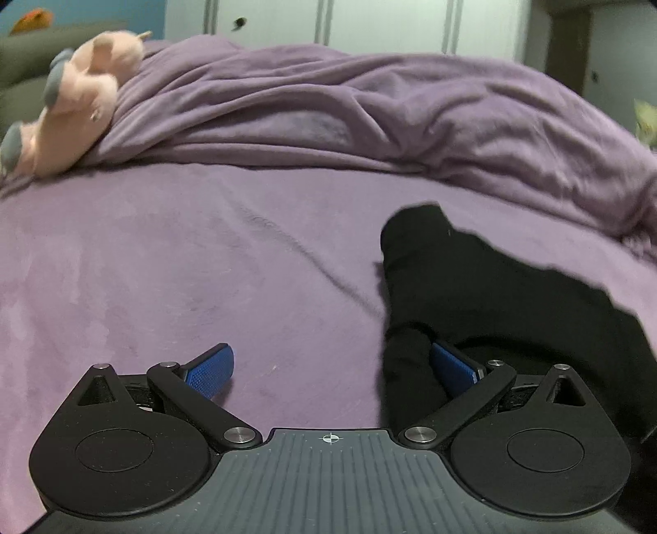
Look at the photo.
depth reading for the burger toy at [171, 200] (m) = Not in this picture
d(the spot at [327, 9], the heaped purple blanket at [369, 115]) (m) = 1.757
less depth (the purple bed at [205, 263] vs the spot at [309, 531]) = spot at [309, 531]
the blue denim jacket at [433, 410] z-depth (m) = Can't see any blue denim jacket
